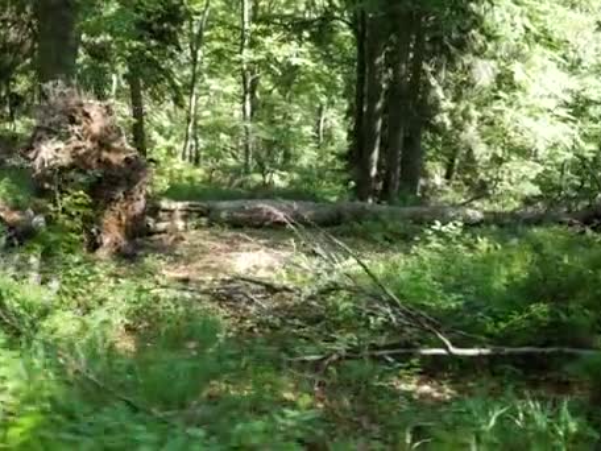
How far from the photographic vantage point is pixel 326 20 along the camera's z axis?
1623cm

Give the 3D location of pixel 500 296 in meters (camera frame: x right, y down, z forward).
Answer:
(1.80, 0.64, 6.89)

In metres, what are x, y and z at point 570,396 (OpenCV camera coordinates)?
(1.88, 1.19, 5.34)

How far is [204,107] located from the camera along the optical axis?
30.5 metres

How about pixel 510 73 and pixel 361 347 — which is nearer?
pixel 361 347

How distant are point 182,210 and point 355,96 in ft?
27.0

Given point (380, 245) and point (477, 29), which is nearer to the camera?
point (380, 245)

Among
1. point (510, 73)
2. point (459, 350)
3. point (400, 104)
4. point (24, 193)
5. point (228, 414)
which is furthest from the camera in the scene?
point (510, 73)

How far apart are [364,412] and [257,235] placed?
6923mm

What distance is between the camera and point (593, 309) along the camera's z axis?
6.36m

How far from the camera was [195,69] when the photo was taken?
70.9 ft

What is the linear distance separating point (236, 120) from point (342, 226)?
14542mm

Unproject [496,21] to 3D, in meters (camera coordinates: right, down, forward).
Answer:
(3.72, -3.88, 14.54)

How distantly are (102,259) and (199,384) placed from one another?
4.64 meters

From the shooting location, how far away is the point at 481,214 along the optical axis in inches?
538

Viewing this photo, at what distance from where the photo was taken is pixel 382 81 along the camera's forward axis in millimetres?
15926

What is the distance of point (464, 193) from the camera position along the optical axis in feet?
69.0

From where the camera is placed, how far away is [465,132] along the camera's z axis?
1811 cm

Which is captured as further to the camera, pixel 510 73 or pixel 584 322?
pixel 510 73

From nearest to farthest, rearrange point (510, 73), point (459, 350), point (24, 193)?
point (459, 350) → point (24, 193) → point (510, 73)

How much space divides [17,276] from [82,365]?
3.11 metres

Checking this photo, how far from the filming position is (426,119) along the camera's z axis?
17115 millimetres

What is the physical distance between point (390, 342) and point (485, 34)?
1111 cm
